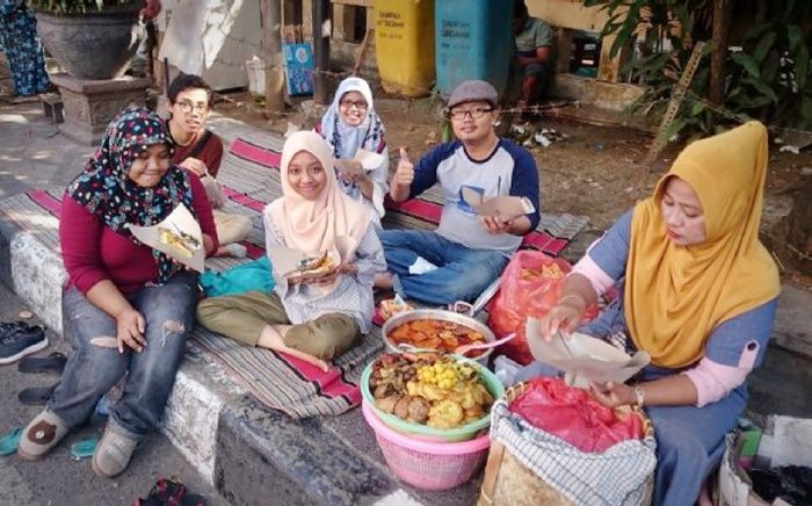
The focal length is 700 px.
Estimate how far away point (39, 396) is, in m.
3.327
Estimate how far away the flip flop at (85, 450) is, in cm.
302.7
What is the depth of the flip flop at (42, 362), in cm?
359.8
